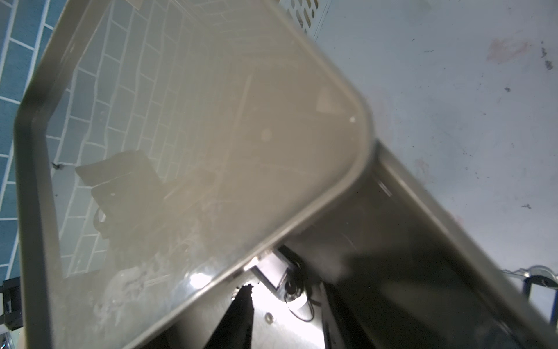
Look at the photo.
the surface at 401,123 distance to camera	23.0 cm
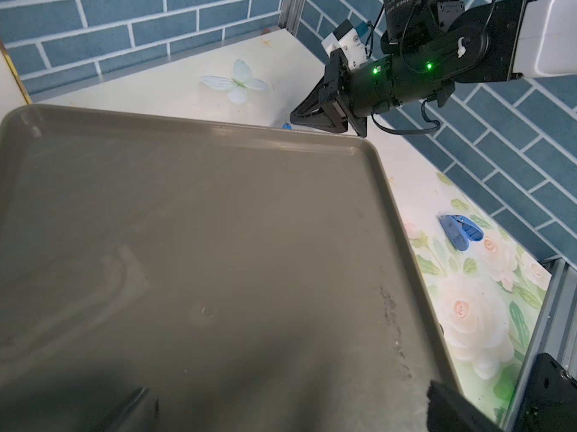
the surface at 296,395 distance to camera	11.5 cm
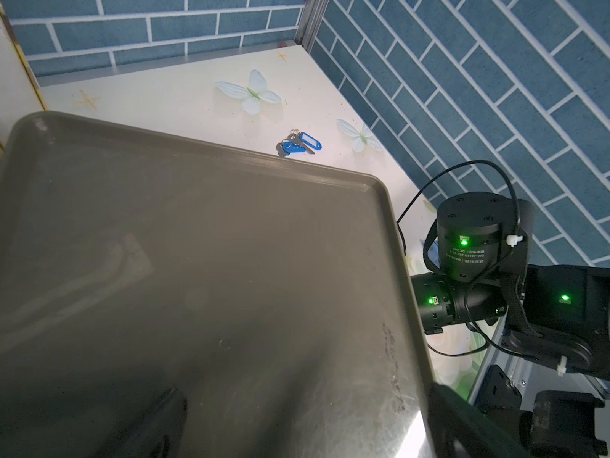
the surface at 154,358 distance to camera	10.0 cm
